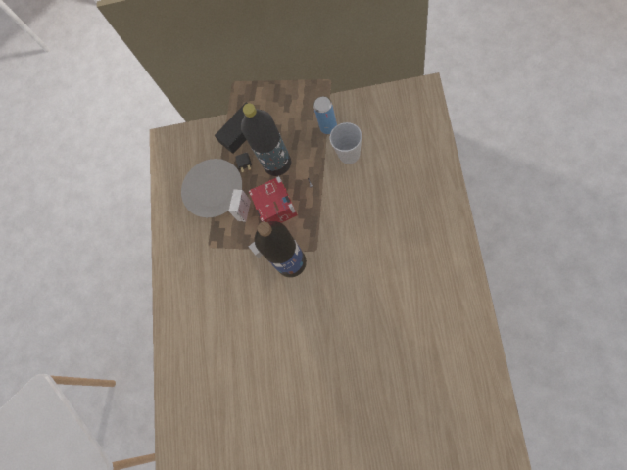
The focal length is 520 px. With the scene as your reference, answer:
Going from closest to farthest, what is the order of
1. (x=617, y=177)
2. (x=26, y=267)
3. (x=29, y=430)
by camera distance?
(x=29, y=430), (x=617, y=177), (x=26, y=267)

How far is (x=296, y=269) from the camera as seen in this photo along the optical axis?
140.7 cm

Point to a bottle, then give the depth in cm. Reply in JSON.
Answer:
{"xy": [280, 249], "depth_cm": 123.4}

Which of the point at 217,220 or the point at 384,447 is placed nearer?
the point at 384,447

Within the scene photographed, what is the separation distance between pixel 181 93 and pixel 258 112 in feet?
2.391

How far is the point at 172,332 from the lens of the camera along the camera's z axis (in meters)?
1.468

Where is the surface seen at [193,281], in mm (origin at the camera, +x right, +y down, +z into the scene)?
(-348, 135, 1505)

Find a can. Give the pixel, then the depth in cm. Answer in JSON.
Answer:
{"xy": [324, 114], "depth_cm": 146.3}

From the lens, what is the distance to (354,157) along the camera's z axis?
4.896 ft

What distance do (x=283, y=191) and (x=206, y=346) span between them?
48.2 cm

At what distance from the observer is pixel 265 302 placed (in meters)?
1.452

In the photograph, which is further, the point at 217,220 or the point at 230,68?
the point at 230,68

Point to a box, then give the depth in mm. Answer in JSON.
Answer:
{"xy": [272, 202], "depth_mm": 1458}

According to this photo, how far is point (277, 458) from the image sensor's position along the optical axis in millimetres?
1321

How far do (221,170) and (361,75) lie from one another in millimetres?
706

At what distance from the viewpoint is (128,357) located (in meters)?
2.204

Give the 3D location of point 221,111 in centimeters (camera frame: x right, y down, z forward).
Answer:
(-36.3, -49.1, 205.5)

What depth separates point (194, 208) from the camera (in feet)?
5.121

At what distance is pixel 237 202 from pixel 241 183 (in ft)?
0.364

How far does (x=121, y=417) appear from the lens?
213.1 centimetres
